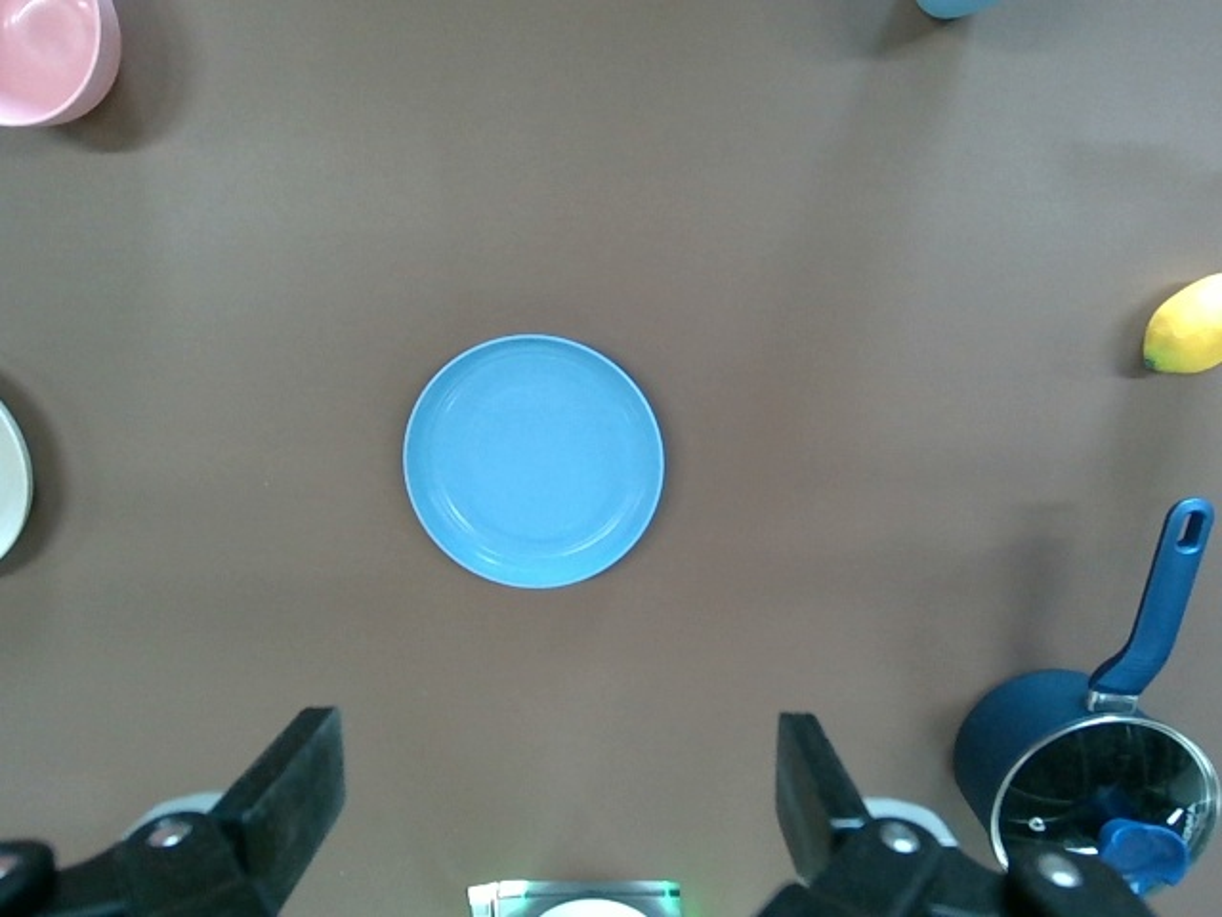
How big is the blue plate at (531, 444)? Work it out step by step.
Real size ≈ 20.1 cm
Opposite edges: (403, 461), (663, 461)
Size in the image = 663 - 403 = 260 px
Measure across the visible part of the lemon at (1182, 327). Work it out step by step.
Real size ≈ 6.2 cm
Opposite edges: (1182, 289), (1182, 373)
Size in the image = 373 - 289 = 84 px
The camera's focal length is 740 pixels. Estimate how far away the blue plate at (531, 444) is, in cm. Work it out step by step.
Depth = focal length * real size / size in the image = 740 * 20.1 / 260 = 57.2 cm
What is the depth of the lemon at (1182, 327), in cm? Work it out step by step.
Depth = focal length * real size / size in the image = 740 * 6.2 / 84 = 54.6 cm
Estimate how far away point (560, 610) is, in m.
0.618
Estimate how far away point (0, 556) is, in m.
0.603
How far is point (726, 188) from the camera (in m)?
0.542
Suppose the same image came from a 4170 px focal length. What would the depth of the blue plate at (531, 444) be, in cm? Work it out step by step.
Depth = focal length * real size / size in the image = 4170 * 20.1 / 260 = 322.4 cm
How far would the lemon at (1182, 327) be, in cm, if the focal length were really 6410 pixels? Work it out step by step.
Depth = focal length * real size / size in the image = 6410 * 6.2 / 84 = 473.1 cm
